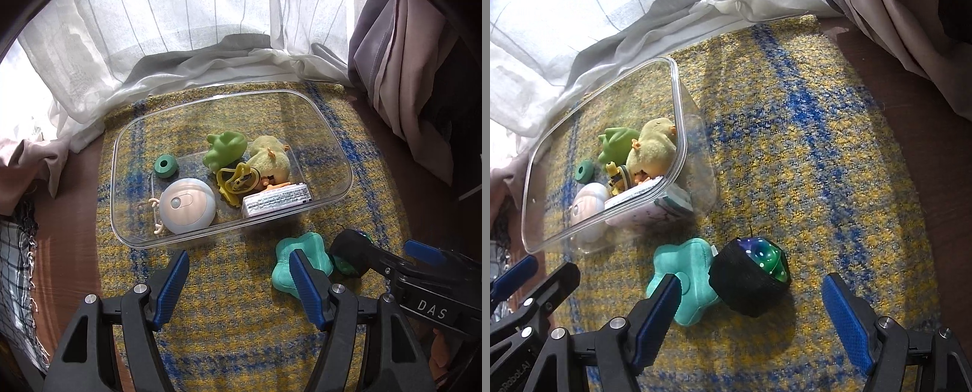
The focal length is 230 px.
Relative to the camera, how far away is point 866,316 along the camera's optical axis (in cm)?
6.6

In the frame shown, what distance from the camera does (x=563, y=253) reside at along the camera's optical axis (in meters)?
0.257

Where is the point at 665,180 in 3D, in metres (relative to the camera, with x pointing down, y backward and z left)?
(-0.011, -0.153, 0.045)

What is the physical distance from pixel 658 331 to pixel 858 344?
77mm

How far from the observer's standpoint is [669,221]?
0.218 meters

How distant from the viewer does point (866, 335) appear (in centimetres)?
5.7

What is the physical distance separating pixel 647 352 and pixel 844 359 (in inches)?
6.81

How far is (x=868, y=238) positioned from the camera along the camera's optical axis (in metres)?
0.168

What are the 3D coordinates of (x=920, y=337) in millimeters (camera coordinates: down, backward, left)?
(52, -50, -70)

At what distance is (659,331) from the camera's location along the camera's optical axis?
3.04 inches

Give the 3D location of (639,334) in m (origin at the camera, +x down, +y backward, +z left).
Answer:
(0.048, -0.065, 0.034)

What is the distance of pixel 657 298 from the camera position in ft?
0.285

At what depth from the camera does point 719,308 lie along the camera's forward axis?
18.8 centimetres

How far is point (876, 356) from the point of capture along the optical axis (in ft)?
0.157
